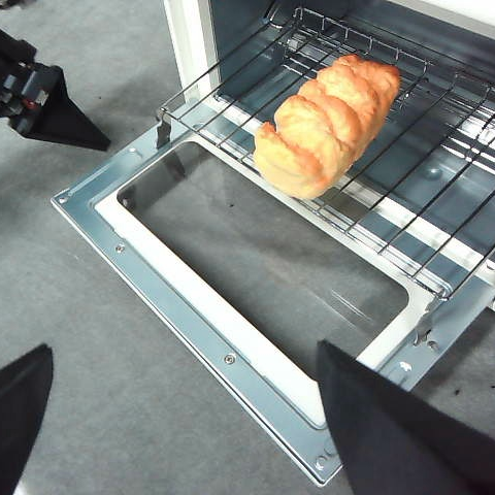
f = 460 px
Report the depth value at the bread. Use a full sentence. From the viewpoint of this photo, the bread is 11.0 inches away.
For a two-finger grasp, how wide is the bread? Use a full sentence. From the image, the width of the bread is estimated at 2.2 inches.
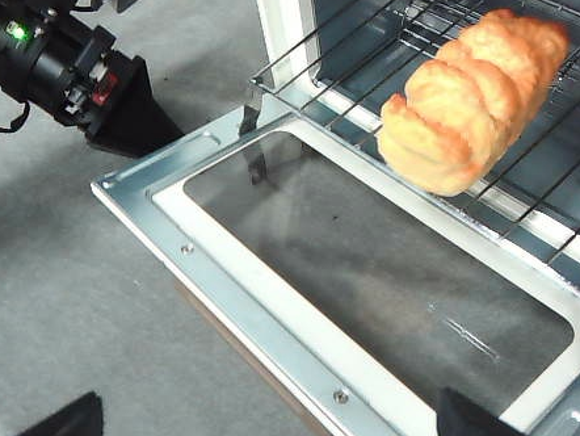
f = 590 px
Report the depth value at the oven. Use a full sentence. From the viewpoint of this photo, the oven is 14.5 inches away.
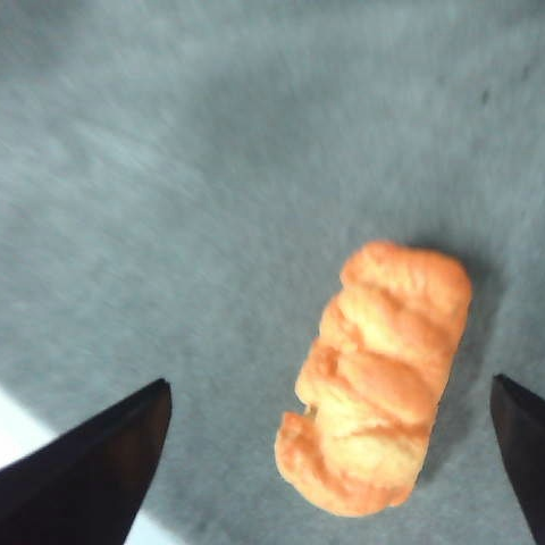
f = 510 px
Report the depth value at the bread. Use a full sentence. From the viewpoint of this photo, the bread is 7.6 inches away.
